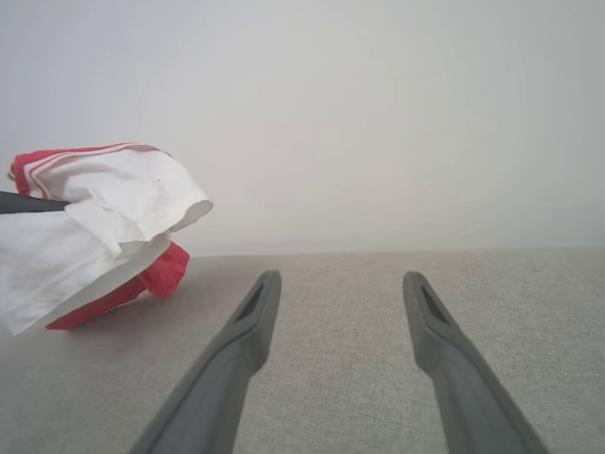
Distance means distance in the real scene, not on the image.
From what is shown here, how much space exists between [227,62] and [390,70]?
0.834 feet

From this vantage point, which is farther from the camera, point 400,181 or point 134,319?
point 400,181

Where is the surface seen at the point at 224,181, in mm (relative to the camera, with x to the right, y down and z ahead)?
(-143, -84, 615)

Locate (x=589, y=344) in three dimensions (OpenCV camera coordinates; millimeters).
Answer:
(186, 76, 172)

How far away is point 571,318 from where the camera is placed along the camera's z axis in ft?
0.642

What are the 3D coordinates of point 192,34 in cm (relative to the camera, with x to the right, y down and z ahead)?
(-16.7, -29.6, 51.9)

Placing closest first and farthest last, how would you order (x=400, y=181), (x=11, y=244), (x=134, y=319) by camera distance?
(x=11, y=244) → (x=134, y=319) → (x=400, y=181)

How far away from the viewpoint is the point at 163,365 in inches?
10.88

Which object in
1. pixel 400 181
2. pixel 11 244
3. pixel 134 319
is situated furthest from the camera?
pixel 400 181

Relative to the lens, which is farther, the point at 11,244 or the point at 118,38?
the point at 118,38

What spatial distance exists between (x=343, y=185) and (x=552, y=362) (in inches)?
15.94

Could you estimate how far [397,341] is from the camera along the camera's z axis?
0.220m

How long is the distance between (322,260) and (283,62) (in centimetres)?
30.6

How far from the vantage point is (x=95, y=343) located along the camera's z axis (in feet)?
1.139

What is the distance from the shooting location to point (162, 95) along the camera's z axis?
0.584 meters

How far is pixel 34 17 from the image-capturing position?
1.981 feet

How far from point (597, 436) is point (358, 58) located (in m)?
0.475

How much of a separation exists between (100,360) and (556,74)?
2.008 feet

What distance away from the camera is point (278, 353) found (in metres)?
0.246

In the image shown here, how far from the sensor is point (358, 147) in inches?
19.64

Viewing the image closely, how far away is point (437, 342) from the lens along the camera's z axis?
0.247 feet

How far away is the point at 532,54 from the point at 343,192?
1.038ft
